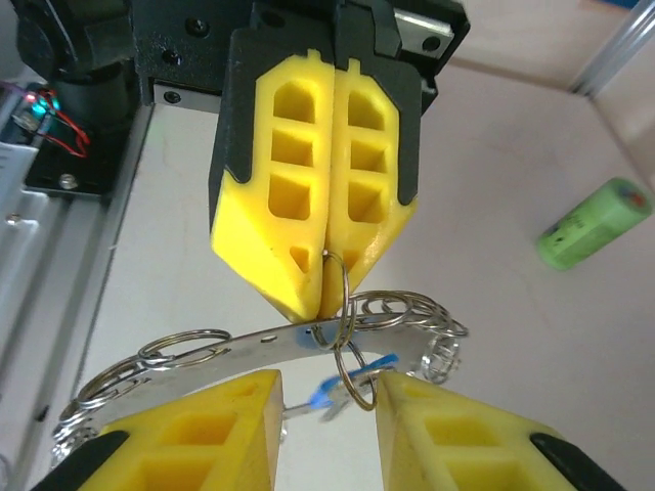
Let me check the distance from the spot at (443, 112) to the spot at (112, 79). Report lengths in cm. 42.6 centimetres.
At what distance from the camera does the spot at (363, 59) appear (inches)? 4.3 inches.
